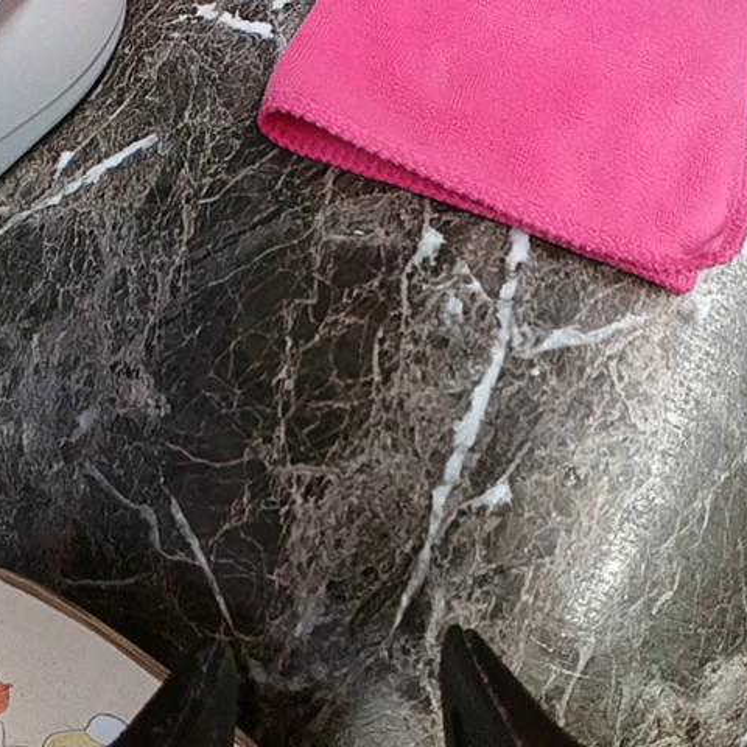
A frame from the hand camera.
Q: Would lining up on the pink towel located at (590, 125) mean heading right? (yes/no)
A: yes
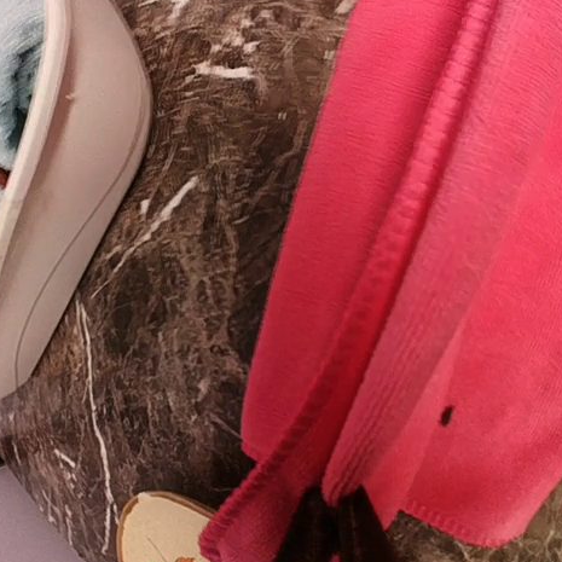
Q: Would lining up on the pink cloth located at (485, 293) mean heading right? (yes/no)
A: yes
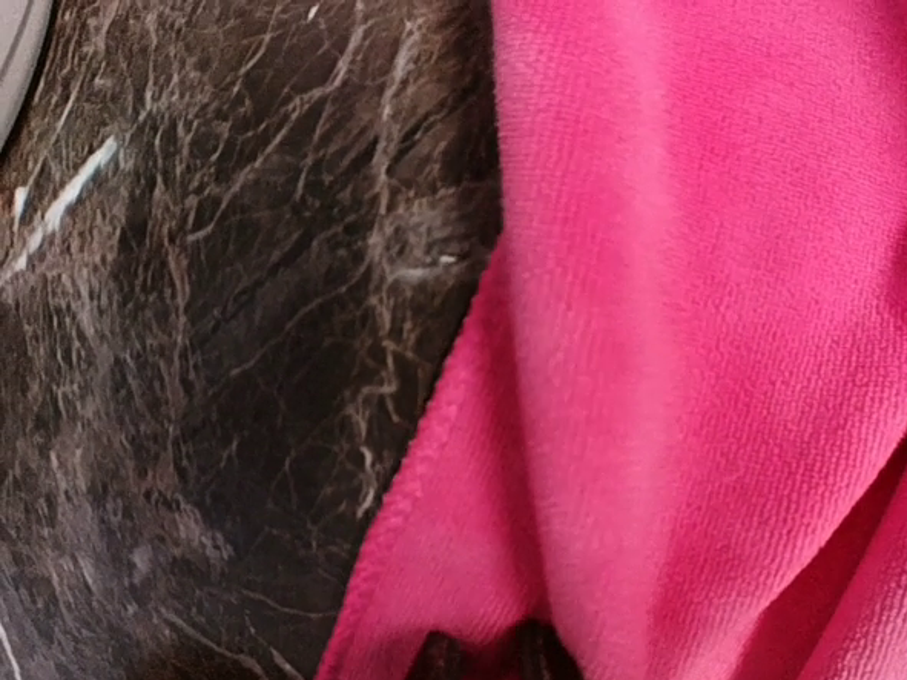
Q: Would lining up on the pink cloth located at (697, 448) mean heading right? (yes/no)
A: yes
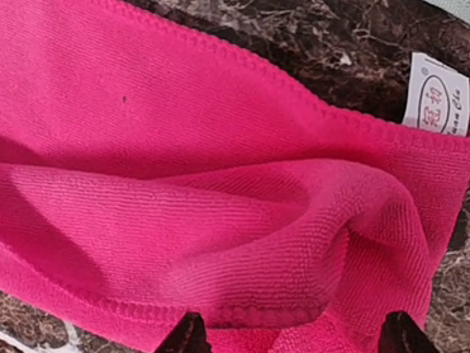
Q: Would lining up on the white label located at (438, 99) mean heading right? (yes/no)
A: yes
